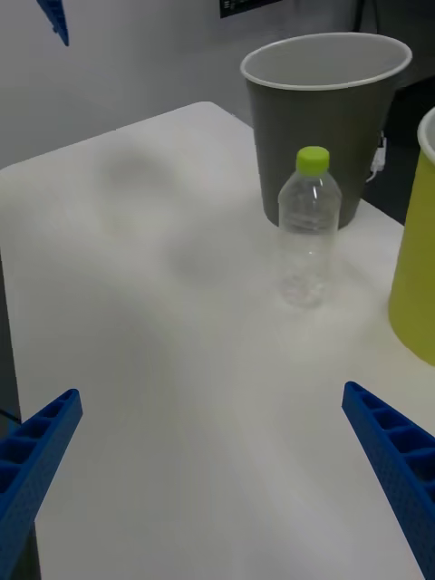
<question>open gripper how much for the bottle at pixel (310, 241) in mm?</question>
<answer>That'd be about 63 mm.</answer>
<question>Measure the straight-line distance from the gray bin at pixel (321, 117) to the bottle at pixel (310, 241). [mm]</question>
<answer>About 152 mm, straight-line.</answer>
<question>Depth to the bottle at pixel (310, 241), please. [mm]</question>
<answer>I'd estimate 389 mm.</answer>
